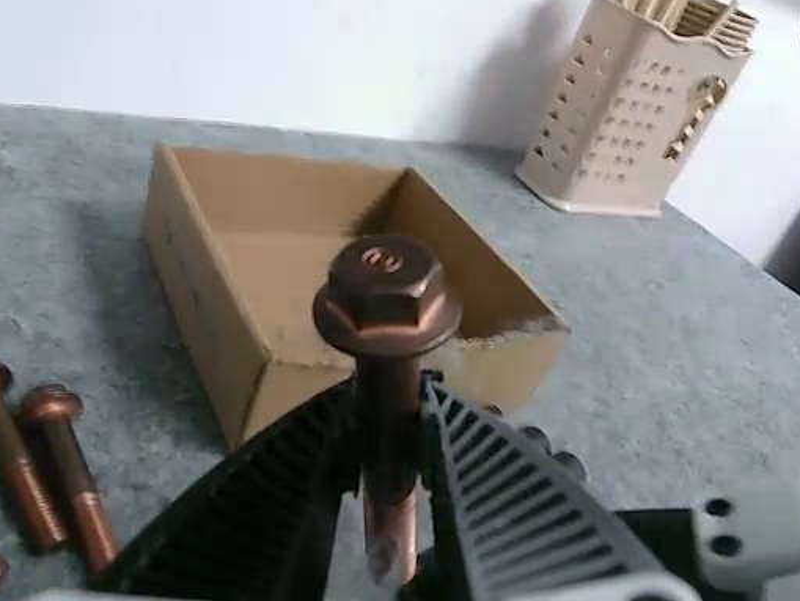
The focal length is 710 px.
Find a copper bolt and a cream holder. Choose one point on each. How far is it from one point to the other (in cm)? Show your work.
Copper bolt: pixel (385, 304), depth ≈ 10.1 cm
Cream holder: pixel (634, 115), depth ≈ 59.0 cm
Difference across the image ≈ 23.7 cm
Depth difference = 59.0 − 10.1 = 48.9 cm
Total distance = √(difference across the image² + depth difference²) = √(23.7² + 48.9²) = 54.3 cm
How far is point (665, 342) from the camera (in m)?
0.483
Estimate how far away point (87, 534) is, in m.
0.214
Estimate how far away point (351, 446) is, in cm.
12.1
